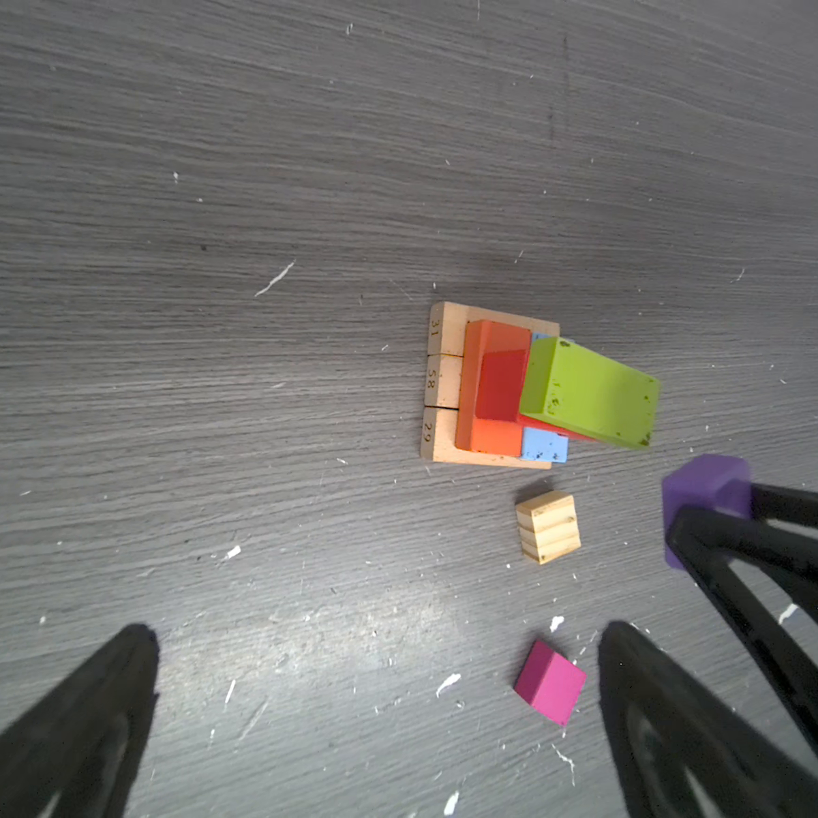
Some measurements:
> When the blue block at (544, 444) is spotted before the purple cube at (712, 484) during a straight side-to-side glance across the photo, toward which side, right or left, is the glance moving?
right
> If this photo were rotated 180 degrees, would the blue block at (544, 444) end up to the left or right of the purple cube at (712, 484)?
right
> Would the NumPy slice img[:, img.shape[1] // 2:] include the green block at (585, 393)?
yes
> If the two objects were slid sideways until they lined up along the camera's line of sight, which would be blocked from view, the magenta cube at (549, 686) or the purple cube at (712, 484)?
the magenta cube
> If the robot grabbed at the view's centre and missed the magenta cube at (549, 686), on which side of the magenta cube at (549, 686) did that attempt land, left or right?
left
